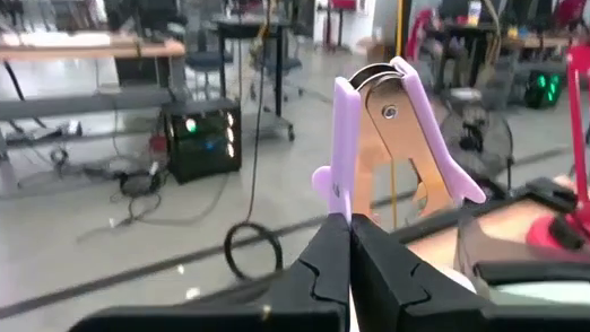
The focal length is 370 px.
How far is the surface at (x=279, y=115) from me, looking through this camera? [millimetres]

It's about 3772 millimetres away.

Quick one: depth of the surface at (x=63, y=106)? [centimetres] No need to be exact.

239 centimetres.

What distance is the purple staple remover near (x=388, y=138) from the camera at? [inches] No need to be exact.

I'd estimate 5 inches.

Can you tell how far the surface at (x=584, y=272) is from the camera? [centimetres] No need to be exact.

It's roughly 41 centimetres from the lens.

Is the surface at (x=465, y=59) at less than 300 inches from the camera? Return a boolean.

True

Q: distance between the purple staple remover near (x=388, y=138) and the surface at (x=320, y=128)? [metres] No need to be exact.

That's roughly 3.68 metres.

